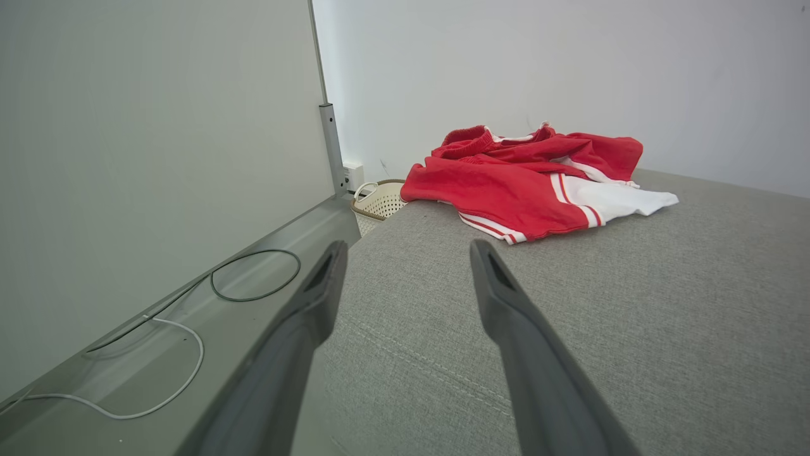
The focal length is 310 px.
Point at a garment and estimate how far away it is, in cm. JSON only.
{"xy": [535, 185], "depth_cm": 32.2}
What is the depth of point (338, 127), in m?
1.055
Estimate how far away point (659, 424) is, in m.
0.157
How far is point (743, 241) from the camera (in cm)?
25.8
